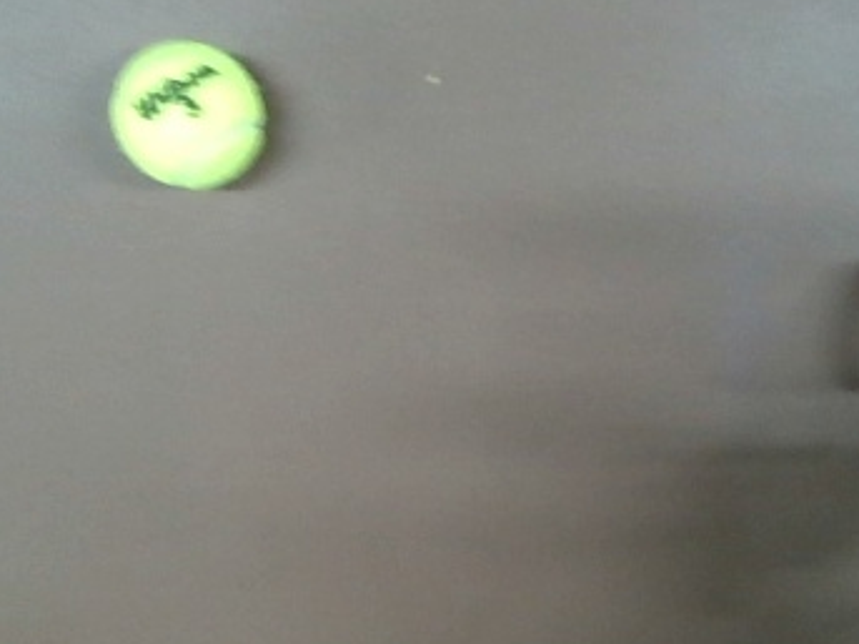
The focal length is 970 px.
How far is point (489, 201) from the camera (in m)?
0.53
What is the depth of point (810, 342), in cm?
56.0
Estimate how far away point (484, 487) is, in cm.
57.1
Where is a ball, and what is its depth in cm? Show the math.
Position in the image: (189, 116)
Endpoints: (111, 115), (266, 115)
Size in pixels = 266 - 111 = 155 px
True size ≈ 7.1 cm
Distance from the camera = focal length · true size / size in pixels = 970 · 7.1 / 155 = 44.4 cm
